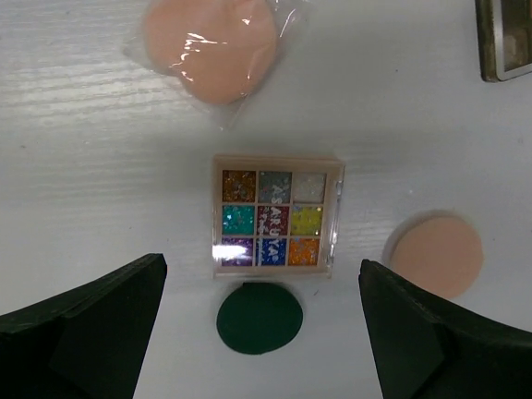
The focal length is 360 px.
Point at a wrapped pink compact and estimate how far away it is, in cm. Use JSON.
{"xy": [214, 42], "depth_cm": 16.2}
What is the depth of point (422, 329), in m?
0.087
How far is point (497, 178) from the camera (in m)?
0.216
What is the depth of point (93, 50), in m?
0.167
